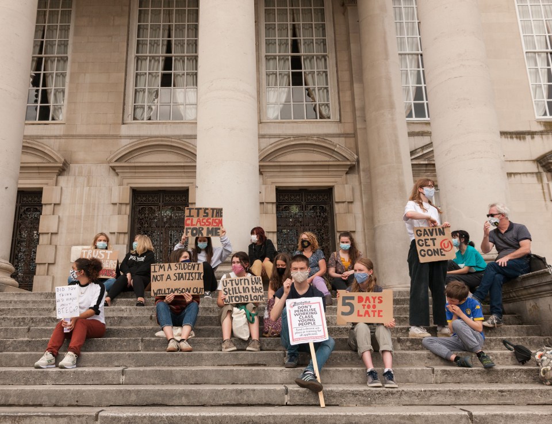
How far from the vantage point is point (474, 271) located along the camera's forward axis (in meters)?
7.58

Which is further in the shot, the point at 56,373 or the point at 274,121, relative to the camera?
the point at 274,121

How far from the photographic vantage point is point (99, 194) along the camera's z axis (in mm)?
14047

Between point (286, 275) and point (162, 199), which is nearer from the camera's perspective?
point (286, 275)

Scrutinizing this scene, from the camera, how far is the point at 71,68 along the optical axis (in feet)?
49.4

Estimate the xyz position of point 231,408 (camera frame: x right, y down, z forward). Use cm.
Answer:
(-41, 180, 466)

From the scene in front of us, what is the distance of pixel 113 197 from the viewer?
14.0m

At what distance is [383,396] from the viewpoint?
16.1ft

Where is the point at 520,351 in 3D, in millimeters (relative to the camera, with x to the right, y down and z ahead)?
(2706, 1549, 5645)

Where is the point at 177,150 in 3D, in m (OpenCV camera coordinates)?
(-2.80, -1.75, 14.46)

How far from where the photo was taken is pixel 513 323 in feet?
23.4

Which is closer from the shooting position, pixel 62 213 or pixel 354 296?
pixel 354 296

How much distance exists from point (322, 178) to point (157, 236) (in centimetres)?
493

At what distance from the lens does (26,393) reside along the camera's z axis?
4.88m

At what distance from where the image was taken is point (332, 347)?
17.7 ft

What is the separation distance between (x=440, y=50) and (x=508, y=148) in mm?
6259

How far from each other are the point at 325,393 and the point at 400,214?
8.67 m

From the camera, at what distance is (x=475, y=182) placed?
29.1 feet

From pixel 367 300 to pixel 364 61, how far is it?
34.2 feet

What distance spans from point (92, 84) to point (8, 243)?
7062 mm

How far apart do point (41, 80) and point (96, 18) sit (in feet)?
8.23

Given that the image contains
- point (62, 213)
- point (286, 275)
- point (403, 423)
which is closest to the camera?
point (403, 423)

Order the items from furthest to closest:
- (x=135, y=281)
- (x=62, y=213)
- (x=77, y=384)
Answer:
(x=62, y=213) → (x=135, y=281) → (x=77, y=384)
